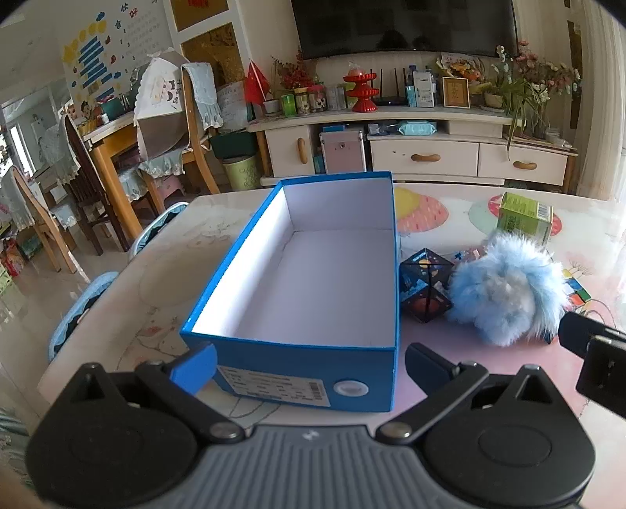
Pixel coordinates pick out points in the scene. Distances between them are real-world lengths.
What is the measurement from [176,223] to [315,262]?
38.9cm

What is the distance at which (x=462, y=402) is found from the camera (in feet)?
0.231

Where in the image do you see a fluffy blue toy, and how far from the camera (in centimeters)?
[507,290], 21.6 centimeters

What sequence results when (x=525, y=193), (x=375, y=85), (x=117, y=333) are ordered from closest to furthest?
1. (x=117, y=333)
2. (x=525, y=193)
3. (x=375, y=85)

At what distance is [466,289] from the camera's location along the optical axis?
0.795ft

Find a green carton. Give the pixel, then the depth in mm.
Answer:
(524, 217), 270 mm

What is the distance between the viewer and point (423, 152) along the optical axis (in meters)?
1.273

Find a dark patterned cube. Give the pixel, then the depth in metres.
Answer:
(425,284), 0.264 metres

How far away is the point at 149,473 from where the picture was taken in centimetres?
4.2

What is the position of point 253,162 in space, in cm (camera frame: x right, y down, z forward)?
(-35.3, -67.0, 164.0)

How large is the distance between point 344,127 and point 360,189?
111.3cm

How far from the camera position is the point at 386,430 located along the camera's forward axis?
0.198 feet

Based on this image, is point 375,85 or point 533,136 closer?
point 533,136

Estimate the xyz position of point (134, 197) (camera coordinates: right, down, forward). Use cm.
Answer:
(-113.3, -49.3, 156.5)

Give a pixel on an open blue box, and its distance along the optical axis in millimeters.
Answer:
(250, 251), 339 millimeters

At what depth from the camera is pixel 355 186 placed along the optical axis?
405 mm

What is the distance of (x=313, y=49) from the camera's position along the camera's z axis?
49.73 inches

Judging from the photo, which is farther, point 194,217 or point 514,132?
point 514,132

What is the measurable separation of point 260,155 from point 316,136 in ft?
1.323

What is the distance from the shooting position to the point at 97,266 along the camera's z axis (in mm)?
1594

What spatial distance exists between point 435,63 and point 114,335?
1.747m
